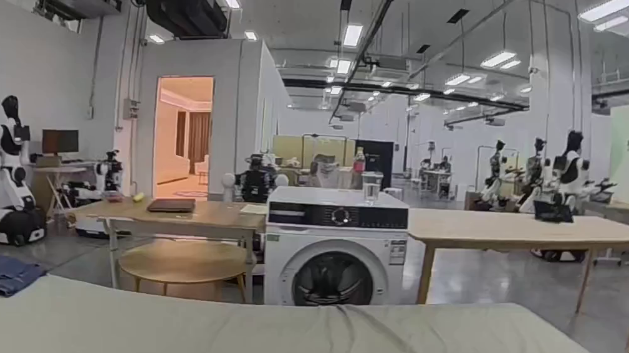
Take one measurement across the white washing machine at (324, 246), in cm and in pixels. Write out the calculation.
Real span ≈ 57.8 cm
Edges: (264, 244), (405, 250)
Span in pixels = √((405 - 264)² + (250 - 244)²) = 141 px
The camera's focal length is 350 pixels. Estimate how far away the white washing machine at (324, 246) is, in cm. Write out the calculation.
Depth = focal length × real span / span in pixels = 350 × 57.8 / 141 = 143.5 cm
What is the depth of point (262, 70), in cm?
620.5
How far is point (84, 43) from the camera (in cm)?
500.0
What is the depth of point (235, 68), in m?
6.03
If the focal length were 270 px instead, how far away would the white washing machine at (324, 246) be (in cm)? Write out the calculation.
Depth = focal length × real span / span in pixels = 270 × 57.8 / 141 = 110.7 cm
